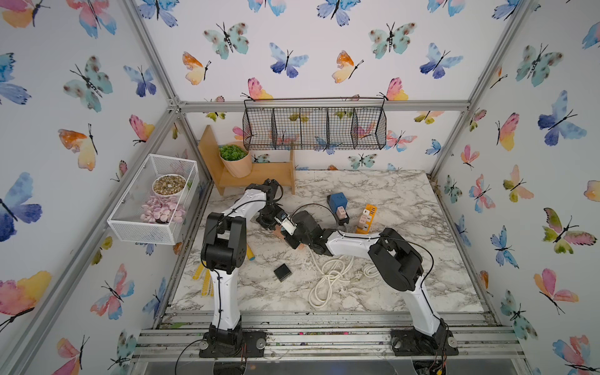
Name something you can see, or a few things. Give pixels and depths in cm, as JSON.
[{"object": "black plug adapter", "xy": [282, 272], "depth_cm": 88.0}, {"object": "potted green plant", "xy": [236, 157], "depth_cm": 103.4}, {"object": "black wire basket", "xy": [361, 123], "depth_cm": 100.1}, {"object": "pink succulent flowers", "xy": [157, 209], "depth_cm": 63.1}, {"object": "white wire basket", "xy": [161, 207], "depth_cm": 63.2}, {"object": "pink plug adapter", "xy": [341, 213], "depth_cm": 99.4}]
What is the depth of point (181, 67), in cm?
85.6
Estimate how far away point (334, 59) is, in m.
0.852
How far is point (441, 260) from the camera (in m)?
0.937
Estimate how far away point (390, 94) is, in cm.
95.0
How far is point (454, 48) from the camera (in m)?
0.823
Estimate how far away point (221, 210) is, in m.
1.091
